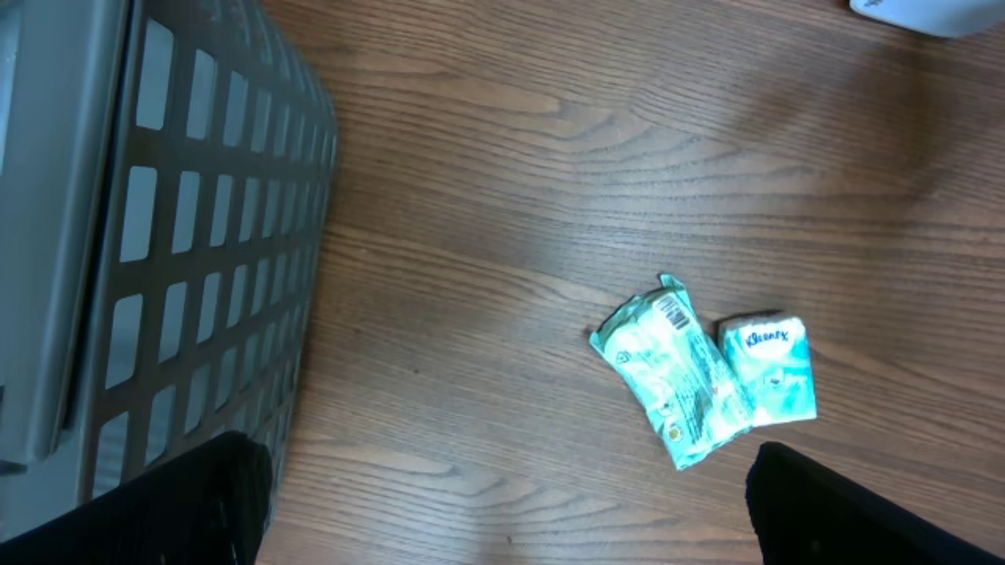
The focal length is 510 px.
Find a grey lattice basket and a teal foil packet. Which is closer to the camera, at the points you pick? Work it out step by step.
Grey lattice basket: pixel (211, 206), depth ≈ 17.3 cm
Teal foil packet: pixel (650, 339), depth ≈ 35.7 cm
Compare the depths: 17.3 < 35.7
Closer: grey lattice basket
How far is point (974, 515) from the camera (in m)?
0.398
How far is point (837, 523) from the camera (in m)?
0.071
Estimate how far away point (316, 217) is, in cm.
32.1
